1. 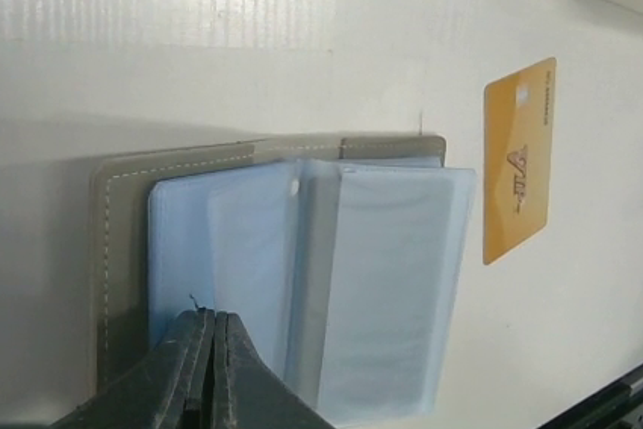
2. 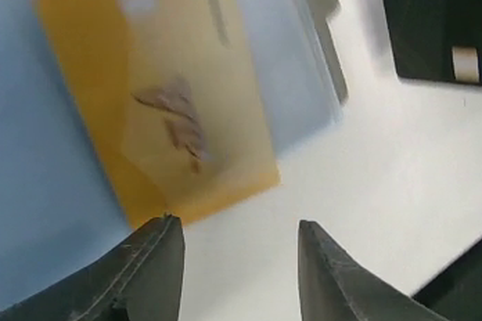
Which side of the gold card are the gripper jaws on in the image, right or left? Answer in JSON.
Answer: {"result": "right"}
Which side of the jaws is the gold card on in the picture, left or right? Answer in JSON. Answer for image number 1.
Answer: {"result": "right"}
